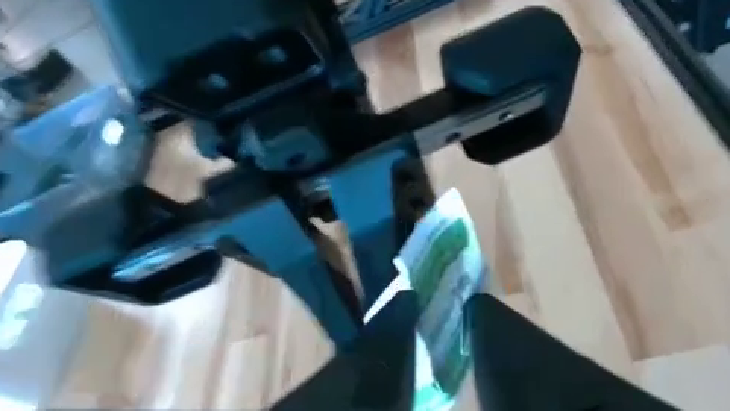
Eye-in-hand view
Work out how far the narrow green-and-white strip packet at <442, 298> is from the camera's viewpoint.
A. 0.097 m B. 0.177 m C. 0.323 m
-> A
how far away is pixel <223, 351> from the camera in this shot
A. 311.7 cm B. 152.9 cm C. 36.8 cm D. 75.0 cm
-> C
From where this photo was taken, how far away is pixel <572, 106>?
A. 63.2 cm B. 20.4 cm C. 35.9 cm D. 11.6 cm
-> C
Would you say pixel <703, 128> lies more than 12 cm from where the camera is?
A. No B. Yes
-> B
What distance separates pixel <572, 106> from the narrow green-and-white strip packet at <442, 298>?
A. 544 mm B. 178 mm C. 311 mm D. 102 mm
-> C
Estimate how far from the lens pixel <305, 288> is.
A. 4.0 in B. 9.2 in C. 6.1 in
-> C
